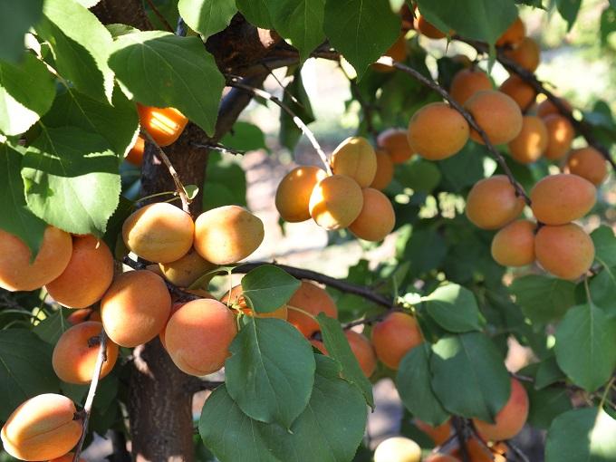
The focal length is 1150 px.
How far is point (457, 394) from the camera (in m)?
0.923
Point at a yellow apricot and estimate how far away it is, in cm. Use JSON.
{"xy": [158, 233], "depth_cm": 70.1}
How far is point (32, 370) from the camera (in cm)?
79.7
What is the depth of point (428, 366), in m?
0.935
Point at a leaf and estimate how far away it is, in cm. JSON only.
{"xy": [169, 74], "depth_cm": 68.5}
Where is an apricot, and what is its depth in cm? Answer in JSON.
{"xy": [135, 308], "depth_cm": 70.2}
